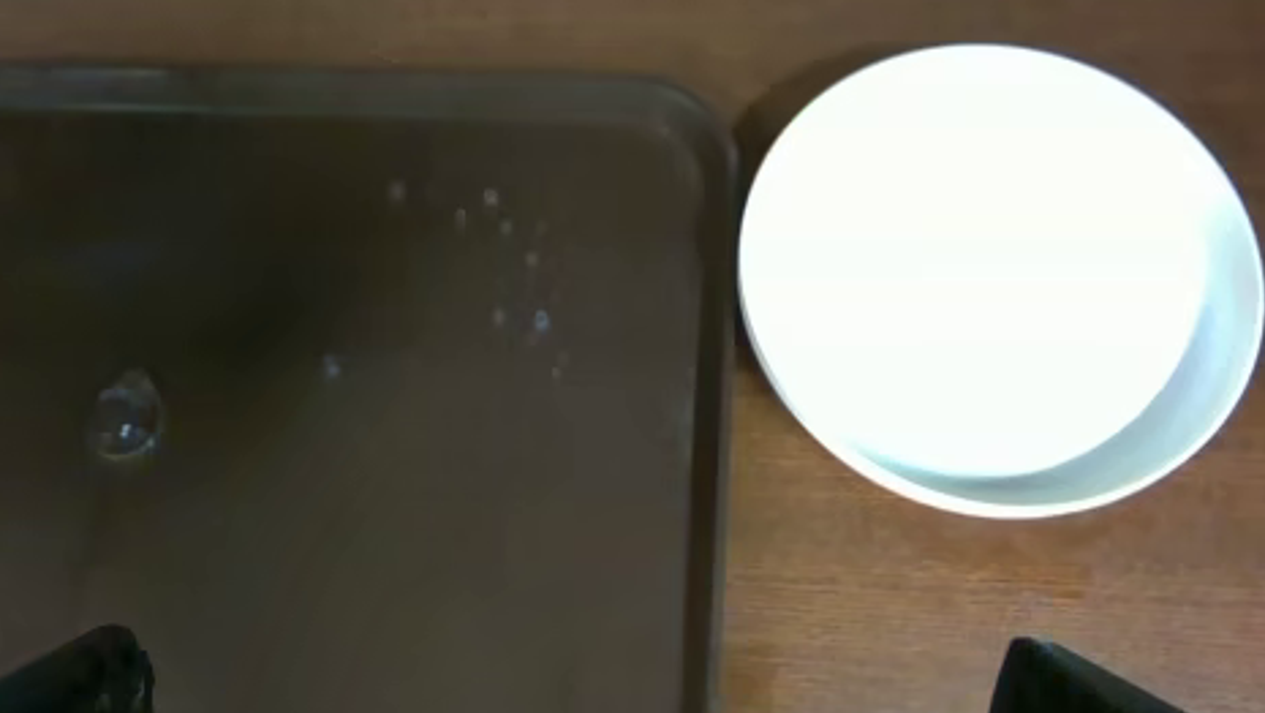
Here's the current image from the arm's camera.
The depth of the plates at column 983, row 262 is 35.6 cm.
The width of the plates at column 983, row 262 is 19.3 cm.
